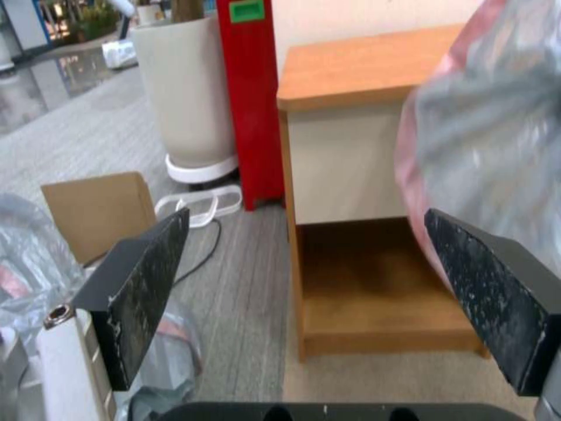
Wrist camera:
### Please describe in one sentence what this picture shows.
The picture shows an indoor scene viewed between two dark gripper fingers, with a small wooden cabinet, a large white plant pot, a red object, a cardboard piece and clear plastic bags on and above a grey floor.

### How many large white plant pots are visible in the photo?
There is one large white plant pot visible.

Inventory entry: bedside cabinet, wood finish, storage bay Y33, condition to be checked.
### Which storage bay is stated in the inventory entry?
The stated storage bay is Y33.

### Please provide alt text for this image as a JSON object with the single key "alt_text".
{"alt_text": "A wooden cabinet with an open lower compartment stands beside a red object and a white plant pot, seen between the dark fingers of a gripper."}

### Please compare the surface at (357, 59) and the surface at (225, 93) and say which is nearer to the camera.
surface at (357, 59)

